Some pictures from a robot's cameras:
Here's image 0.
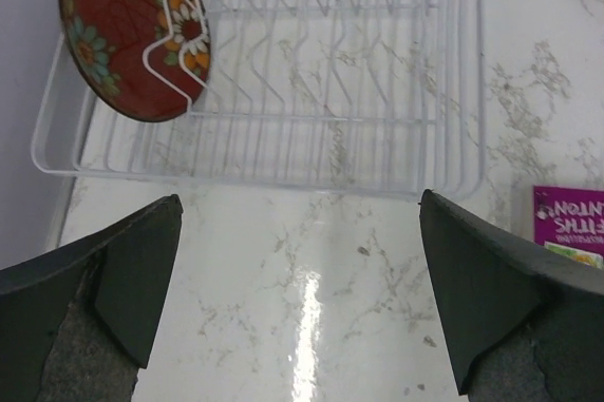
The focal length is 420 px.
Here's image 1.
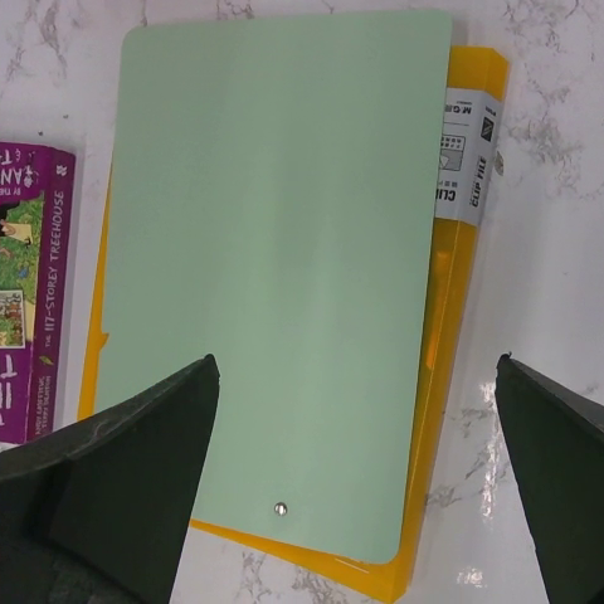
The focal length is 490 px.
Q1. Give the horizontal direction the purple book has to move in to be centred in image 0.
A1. Left

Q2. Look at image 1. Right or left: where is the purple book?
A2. Left

